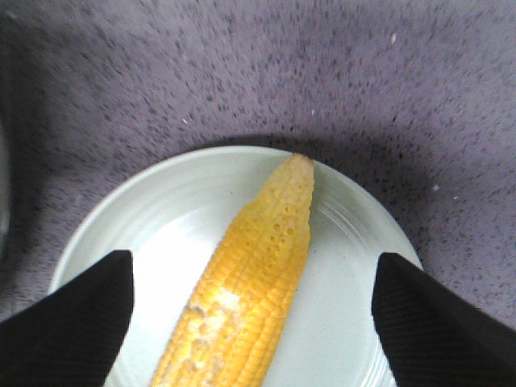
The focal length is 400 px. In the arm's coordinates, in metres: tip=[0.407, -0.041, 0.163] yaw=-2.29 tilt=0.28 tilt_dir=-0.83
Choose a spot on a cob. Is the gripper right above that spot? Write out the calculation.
Cob: at (251, 291)
Going straight down, the gripper lands at: (249, 248)
Gap right in the picture ~ 0.001 m
Gap up in the picture ~ -0.018 m
Picture right, in the arm's axes = (cos(yaw), sin(yaw)) = (cos(-2.29), sin(-2.29)) = (-0.659, -0.752)
Picture up, in the arm's axes = (-sin(yaw), cos(yaw)) = (0.752, -0.659)
Move = gap right * picture right + gap up * picture up = 0.001 * (-0.659, -0.752) + (-0.018) * (0.752, -0.659) = (-0.014, 0.011) m
Goal = tip + move = (0.407, -0.041) + (-0.014, 0.011) = (0.393, -0.030) m
Distance to move = sqrt((-0.014)**2 + 0.011**2) = 0.018 m
Lined up (within 0.02 m)? 0.018 < 0.02, so yes
